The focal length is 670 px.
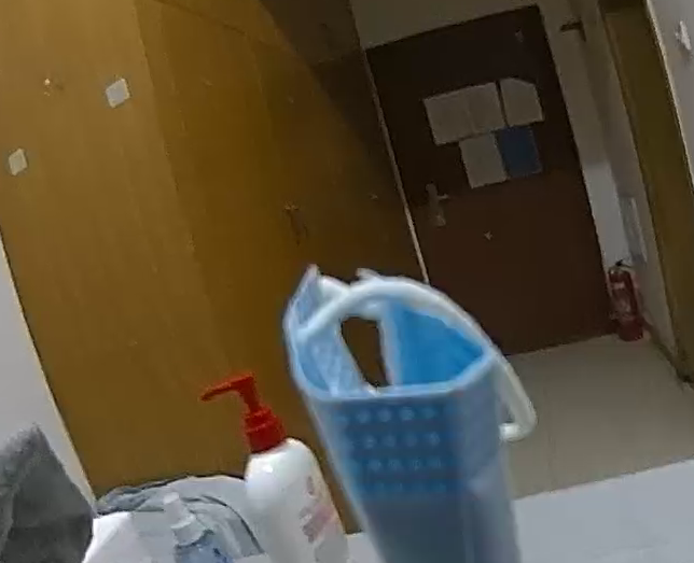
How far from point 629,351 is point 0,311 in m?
2.974

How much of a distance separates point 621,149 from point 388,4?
1718mm

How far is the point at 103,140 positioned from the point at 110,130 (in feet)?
0.093

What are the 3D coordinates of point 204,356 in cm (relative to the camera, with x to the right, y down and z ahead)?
(-34.5, 16.7, 156.5)

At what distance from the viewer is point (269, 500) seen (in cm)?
41.1

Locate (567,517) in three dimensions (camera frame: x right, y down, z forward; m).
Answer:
(0.175, 0.187, 0.481)

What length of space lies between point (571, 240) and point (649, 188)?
1.183m

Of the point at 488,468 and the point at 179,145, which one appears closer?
the point at 488,468

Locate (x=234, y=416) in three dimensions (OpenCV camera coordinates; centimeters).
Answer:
(-27.8, 31.4, 157.3)

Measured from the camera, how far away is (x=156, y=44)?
155.9 centimetres

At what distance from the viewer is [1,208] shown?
1.669m

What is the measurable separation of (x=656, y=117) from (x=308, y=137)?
4.583ft

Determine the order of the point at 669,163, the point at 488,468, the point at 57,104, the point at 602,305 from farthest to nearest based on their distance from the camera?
1. the point at 602,305
2. the point at 669,163
3. the point at 57,104
4. the point at 488,468

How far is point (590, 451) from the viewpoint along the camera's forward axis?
2.274 m

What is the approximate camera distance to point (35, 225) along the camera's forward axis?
1644 millimetres

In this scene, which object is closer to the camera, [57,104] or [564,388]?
[57,104]

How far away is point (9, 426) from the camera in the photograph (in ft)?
5.009

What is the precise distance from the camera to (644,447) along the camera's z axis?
84.26 inches

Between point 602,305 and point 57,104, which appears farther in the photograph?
point 602,305

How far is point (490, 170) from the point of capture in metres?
3.814

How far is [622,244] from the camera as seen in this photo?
365.7cm

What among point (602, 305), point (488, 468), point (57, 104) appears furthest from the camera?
point (602, 305)

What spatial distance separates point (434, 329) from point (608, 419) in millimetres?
2705
